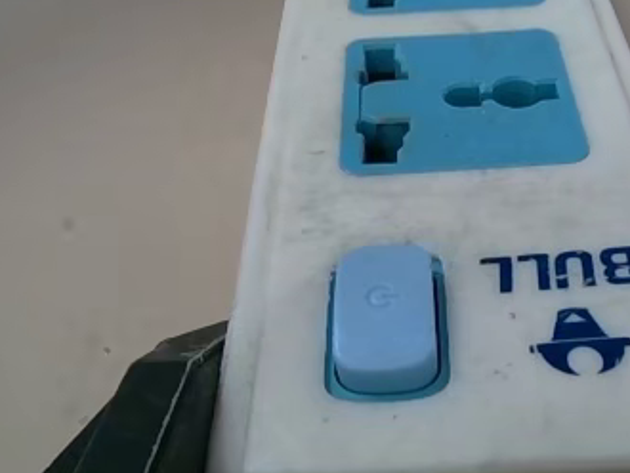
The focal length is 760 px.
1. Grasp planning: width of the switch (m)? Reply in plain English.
A grasp on the switch requires a jaw opening of about 0.010 m.
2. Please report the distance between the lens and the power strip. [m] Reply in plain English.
The camera sees the power strip at a depth of 0.073 m.
